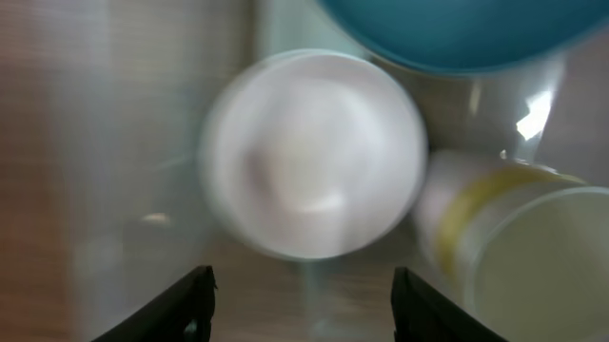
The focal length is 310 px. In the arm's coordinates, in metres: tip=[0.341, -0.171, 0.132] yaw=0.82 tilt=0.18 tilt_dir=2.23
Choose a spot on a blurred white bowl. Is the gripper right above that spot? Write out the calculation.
Blurred white bowl: at (314, 153)
Going straight down, the gripper lands at: (299, 174)
Error right in the picture ≈ 0.010 m
Error up in the picture ≈ 0.013 m
Picture right, in the arm's axes = (cos(yaw), sin(yaw)) = (cos(0.82), sin(0.82)) = (0.682, 0.731)
Picture up, in the arm's axes = (-sin(yaw), cos(yaw)) = (-0.731, 0.682)
Move = error right × picture right + error up × picture up = 0.010 × (0.682, 0.731) + 0.013 × (-0.731, 0.682) = (-0.003, 0.016) m
Target = tip + move = (0.341, -0.171) + (-0.003, 0.016) = (0.338, -0.155) m
Length of the move = √((-0.003)² + 0.016²) = 0.016 m
Lined up (within 0.02 m)? 0.016 < 0.02, so yes
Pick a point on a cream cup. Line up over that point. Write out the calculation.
Cream cup: at (533, 248)
Going straight down, the gripper lands at: (299, 174)
Error right in the picture ≈ 0.090 m
Error up in the picture ≈ -0.002 m
Picture right, in the arm's axes = (cos(yaw), sin(yaw)) = (cos(0.82), sin(0.82)) = (0.682, 0.731)
Picture up, in the arm's axes = (-sin(yaw), cos(yaw)) = (-0.731, 0.682)
Move = error right × picture right + error up × picture up = 0.090 × (0.682, 0.731) + (-0.002) × (-0.731, 0.682) = (0.063, 0.064) m
Target = tip + move = (0.341, -0.171) + (0.063, 0.064) = (0.404, -0.107) m
Length of the move = √(0.063² + 0.064²) = 0.090 m
Already lined up (within 0.02 m)? 0.090 ≥ 0.02, so no
